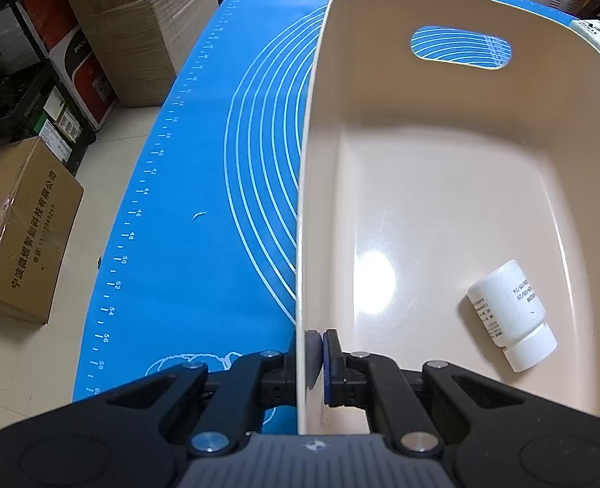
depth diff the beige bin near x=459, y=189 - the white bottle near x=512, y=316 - 8 centimetres
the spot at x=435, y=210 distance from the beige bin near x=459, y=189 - 3 centimetres
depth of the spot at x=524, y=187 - 24 centimetres
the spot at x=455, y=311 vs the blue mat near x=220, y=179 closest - the spot at x=455, y=311
